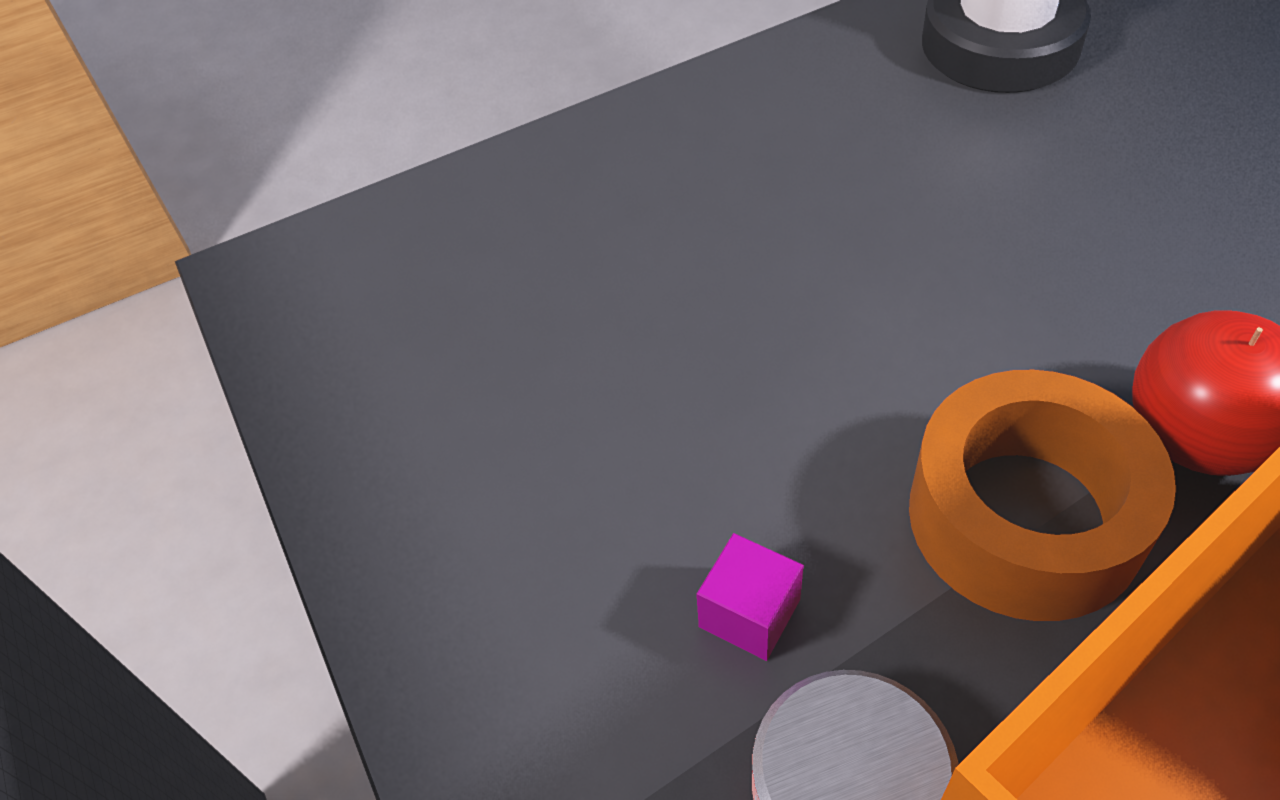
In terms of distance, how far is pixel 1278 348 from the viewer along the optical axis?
1.690 ft

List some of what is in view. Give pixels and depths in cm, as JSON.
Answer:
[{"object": "block", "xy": [749, 596], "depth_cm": 50.2}]

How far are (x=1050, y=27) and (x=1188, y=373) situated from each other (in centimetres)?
32.6

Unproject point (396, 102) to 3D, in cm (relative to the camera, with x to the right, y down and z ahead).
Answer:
(-46.4, -56.7, 208.8)

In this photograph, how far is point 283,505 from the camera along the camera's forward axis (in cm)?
59.6

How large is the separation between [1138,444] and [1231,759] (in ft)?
0.471

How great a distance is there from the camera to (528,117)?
2.032 m

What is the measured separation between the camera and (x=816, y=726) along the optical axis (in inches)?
18.25

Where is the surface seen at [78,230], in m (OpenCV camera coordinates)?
(-0.868, -0.262, 1.694)

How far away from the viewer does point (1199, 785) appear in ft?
1.537

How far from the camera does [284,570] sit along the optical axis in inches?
58.54

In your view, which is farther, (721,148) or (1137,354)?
(721,148)

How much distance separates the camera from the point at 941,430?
534 millimetres

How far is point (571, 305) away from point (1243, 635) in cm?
39.6

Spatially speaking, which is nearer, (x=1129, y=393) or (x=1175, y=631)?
(x=1175, y=631)

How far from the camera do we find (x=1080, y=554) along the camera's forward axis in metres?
0.488

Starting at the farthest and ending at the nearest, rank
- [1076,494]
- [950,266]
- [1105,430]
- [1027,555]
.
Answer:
[950,266] → [1076,494] → [1105,430] → [1027,555]

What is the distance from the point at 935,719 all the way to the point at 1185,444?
0.626 ft
